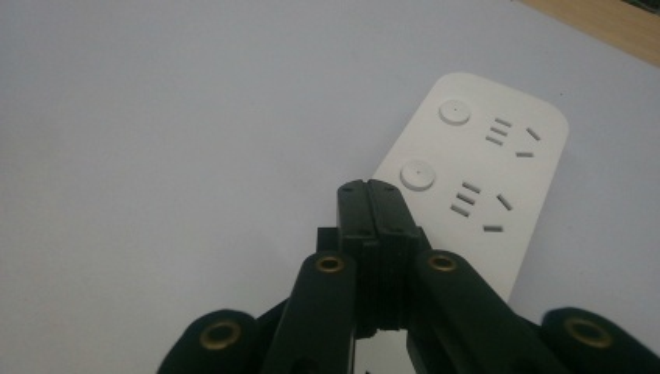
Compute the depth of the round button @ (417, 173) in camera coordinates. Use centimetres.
Looks like 14.5 cm.
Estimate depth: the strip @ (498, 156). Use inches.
Looks like 5.9 in.
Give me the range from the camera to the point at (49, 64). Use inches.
Estimated at 9.2 in.
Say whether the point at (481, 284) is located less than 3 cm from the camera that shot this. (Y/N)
N
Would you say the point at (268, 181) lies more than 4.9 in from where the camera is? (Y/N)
Y
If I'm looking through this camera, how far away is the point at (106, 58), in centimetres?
I'd estimate 23.7 cm.
